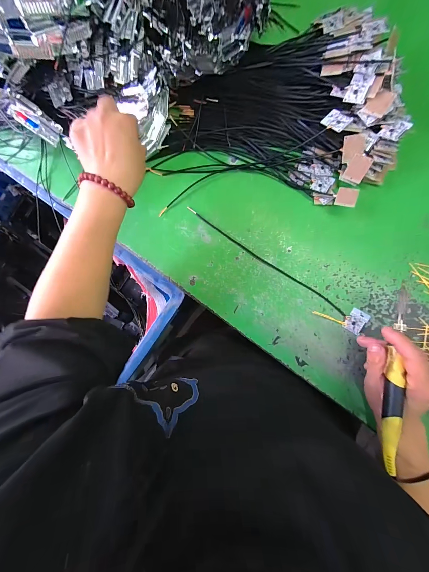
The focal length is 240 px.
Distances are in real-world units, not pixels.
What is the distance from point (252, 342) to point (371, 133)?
1.074 ft

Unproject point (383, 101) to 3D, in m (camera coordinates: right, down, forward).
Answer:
(0.213, -0.233, 0.315)

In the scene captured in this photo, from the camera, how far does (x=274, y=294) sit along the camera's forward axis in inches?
14.04

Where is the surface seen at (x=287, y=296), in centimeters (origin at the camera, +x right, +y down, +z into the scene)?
(10.7, 1.5, 35.5)

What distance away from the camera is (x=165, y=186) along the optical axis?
15.04 inches

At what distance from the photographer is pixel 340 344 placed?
1.132 feet

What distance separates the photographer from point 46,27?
269mm

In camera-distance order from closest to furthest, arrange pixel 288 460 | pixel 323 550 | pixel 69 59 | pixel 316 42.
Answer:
pixel 323 550, pixel 288 460, pixel 69 59, pixel 316 42

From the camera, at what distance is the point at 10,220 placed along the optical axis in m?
0.66

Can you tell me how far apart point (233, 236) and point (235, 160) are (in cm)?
12.1

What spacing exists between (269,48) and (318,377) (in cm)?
47.8

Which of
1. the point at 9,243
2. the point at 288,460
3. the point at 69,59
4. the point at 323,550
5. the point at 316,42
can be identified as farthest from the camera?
the point at 9,243

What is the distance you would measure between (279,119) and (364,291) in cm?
27.7

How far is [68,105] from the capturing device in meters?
0.34

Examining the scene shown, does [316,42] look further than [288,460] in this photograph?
Yes

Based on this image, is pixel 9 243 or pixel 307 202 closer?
pixel 307 202

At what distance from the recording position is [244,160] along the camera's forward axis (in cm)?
37.4

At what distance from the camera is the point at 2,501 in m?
0.10

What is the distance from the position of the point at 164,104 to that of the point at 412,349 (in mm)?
452

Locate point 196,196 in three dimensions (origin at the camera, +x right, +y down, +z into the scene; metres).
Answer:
(-0.030, -0.141, 0.377)

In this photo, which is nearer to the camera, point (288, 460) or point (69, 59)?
point (288, 460)

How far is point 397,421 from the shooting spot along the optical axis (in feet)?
0.85

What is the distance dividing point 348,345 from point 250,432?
0.22 meters
